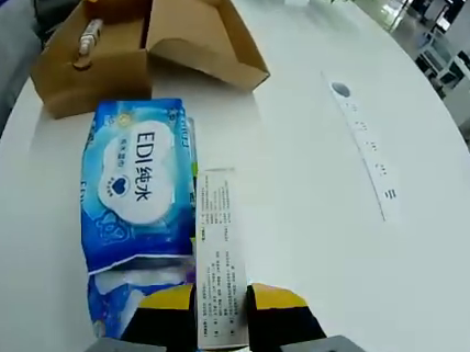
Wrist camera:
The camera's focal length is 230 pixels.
the white printed label strip at (223,330) est. width: 2.5 centimetres
the box at (196,30) vs the white printed label strip at (223,330) farther: The box
